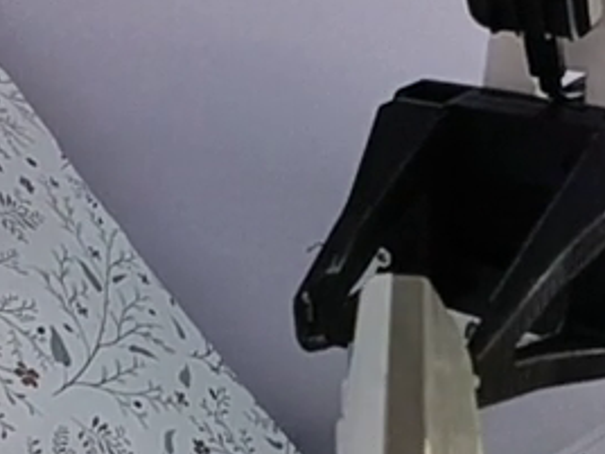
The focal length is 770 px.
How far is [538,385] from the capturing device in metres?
0.172

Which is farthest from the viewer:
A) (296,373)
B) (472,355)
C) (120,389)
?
(296,373)

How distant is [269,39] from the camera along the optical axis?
71.8cm

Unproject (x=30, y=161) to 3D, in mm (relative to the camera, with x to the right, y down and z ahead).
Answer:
(-230, -58, 626)

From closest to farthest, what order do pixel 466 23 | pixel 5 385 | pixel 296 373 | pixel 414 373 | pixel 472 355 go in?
pixel 414 373 → pixel 472 355 → pixel 5 385 → pixel 466 23 → pixel 296 373

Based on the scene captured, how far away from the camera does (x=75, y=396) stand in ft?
1.517

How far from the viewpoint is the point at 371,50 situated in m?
0.705

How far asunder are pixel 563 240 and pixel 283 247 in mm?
578

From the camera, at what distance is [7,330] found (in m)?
0.449

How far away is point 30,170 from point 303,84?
0.859ft

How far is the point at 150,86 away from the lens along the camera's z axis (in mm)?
739

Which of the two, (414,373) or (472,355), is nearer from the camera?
(414,373)

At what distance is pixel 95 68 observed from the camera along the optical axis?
74.5 cm

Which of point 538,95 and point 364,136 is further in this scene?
point 364,136

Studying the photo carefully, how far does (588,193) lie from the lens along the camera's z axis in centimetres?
17.1

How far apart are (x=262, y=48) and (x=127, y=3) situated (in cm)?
14.7

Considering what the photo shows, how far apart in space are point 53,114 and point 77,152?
0.160 ft

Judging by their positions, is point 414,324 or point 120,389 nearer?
point 414,324

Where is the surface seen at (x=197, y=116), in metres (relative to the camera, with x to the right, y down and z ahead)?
(-0.102, -0.106, 0.735)

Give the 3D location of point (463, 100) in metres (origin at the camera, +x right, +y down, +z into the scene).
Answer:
(0.046, -0.037, 0.217)

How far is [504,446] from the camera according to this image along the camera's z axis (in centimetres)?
73.3

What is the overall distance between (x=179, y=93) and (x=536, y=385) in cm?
61.4

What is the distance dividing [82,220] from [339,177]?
24.0 centimetres
